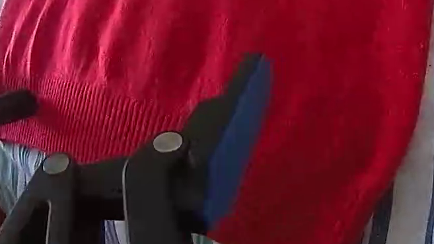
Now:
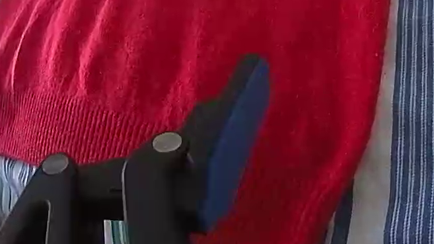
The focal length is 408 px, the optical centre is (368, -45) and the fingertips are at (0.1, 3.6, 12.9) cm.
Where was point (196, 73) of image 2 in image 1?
[223, 61]
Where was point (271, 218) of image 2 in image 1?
[305, 219]
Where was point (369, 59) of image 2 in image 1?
[413, 49]
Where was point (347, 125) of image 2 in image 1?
[388, 121]
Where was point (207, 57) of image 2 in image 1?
[234, 44]
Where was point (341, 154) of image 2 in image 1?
[381, 151]
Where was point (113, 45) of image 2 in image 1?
[134, 30]
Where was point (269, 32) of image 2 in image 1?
[301, 19]
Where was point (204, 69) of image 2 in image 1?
[232, 57]
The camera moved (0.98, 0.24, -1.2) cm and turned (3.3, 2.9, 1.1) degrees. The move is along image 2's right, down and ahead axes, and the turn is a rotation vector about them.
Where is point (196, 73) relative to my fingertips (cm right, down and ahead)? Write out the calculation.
Match in image 1: (223, 61)
Lens distortion: too large to triangulate
Depth by eye ≈ 16.6 cm
Right of the camera ≈ -7.7 cm
Down from the camera ≈ 5.3 cm
From the fingertips = (right, down, depth) - fingertips = (-7.7, 5.3, 16.6) - (0.1, 3.6, 12.9) = (-7.8, 1.7, 3.7) cm
Between the fingers? no
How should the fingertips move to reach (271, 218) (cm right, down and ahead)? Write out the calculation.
Match in image 1: (305, 219)
Lens distortion: too large to triangulate
Depth by eye ≈ 12.7 cm
Right of the camera ≈ -3.6 cm
Down from the camera ≈ 9.9 cm
From the fingertips = (right, down, depth) - fingertips = (-3.6, 9.9, 12.7) - (0.1, 3.6, 12.9) = (-3.7, 6.3, -0.2) cm
Between the fingers? no
